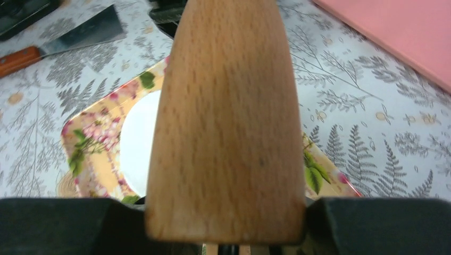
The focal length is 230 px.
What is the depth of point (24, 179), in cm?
26.0
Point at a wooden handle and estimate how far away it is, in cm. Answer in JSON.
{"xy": [22, 58], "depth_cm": 32.3}
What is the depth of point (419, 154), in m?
0.21
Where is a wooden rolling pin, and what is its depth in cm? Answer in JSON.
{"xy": [226, 196], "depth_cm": 4.5}
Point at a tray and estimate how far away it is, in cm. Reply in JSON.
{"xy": [91, 130], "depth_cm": 26.8}
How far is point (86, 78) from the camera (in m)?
0.31
